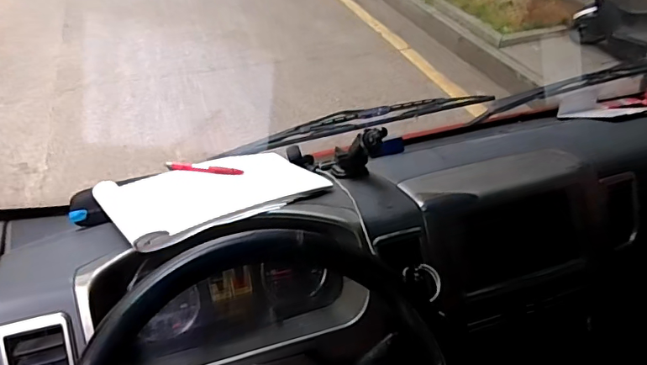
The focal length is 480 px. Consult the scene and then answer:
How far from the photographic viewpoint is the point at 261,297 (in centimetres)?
75.2

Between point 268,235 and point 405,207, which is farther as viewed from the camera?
point 405,207

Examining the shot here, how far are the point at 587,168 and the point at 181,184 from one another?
0.66 metres

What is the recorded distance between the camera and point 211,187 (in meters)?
0.76

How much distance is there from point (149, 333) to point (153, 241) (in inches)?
6.60

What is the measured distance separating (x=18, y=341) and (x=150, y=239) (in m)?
0.19

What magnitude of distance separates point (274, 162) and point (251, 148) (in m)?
0.11

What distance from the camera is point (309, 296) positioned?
0.75 meters

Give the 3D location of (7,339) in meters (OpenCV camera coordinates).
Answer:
(-0.372, 0.185, 0.567)

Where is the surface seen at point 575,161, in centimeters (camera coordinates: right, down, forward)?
(42.1, -3.4, 80.4)

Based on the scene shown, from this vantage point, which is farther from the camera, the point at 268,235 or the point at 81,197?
the point at 81,197

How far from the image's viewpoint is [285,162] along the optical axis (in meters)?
0.85

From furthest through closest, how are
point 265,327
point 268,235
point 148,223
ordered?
point 265,327 → point 148,223 → point 268,235

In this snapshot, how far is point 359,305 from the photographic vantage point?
701 millimetres

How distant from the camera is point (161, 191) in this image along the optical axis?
742mm

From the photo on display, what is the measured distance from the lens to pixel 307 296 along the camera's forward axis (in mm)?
753

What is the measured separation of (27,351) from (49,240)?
0.20m

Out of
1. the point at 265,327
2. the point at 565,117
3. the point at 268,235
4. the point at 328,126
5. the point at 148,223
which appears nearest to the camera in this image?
the point at 268,235

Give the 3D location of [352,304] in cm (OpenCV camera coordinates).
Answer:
(4.3, 18.0, 70.8)

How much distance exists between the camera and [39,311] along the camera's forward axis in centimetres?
57.8

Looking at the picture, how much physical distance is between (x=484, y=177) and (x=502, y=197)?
0.15m

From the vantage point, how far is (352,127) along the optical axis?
0.96m

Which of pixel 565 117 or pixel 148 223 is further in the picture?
pixel 565 117
